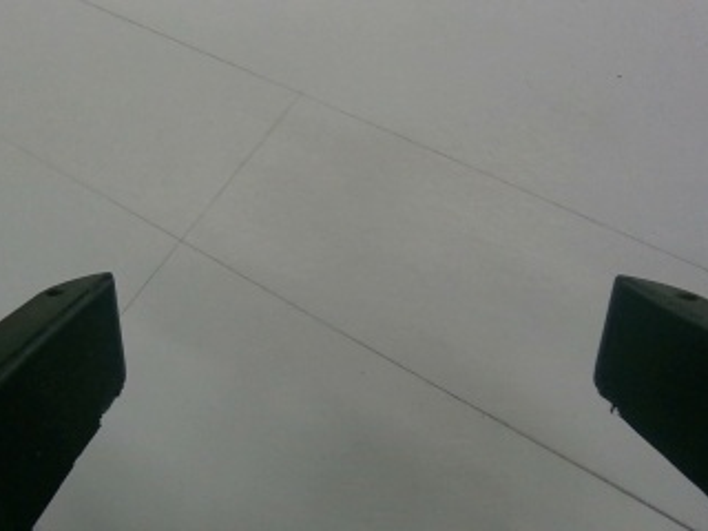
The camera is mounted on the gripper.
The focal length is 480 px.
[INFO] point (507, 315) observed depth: 7.3 inches
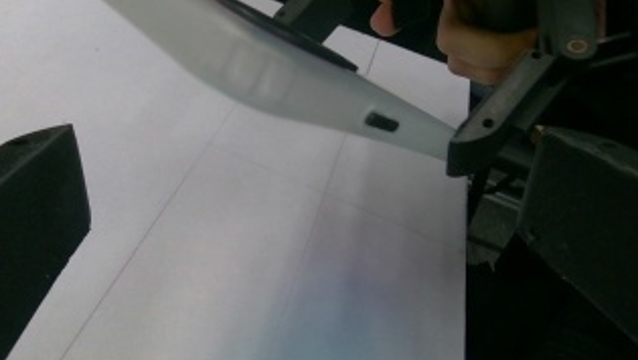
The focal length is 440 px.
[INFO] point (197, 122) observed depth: 12.9 inches
